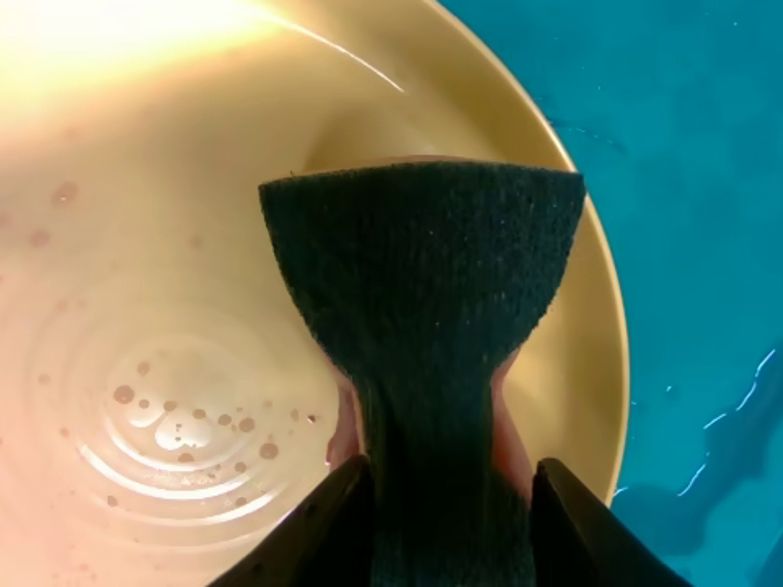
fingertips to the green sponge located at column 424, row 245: 4.8cm
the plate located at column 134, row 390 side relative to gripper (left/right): left
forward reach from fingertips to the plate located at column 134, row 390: 2.2cm
